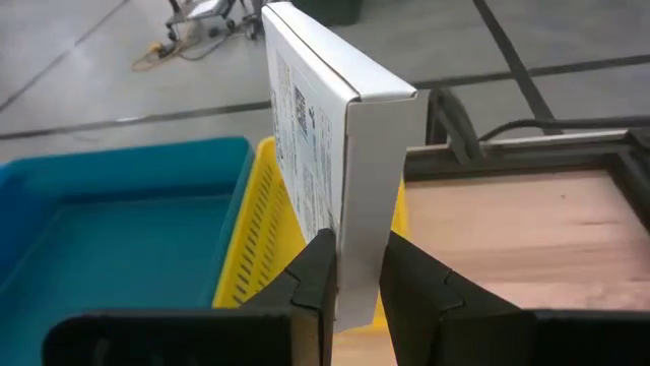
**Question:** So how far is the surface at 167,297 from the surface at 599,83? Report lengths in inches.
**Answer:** 79.3 in

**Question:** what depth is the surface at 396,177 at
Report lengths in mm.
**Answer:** 78 mm

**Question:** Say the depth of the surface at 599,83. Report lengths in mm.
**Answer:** 1557 mm

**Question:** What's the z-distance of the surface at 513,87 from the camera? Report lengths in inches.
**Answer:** 65.1 in

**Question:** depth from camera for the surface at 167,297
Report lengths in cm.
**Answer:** 26.4 cm

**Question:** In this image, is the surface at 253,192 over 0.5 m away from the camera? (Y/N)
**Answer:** N

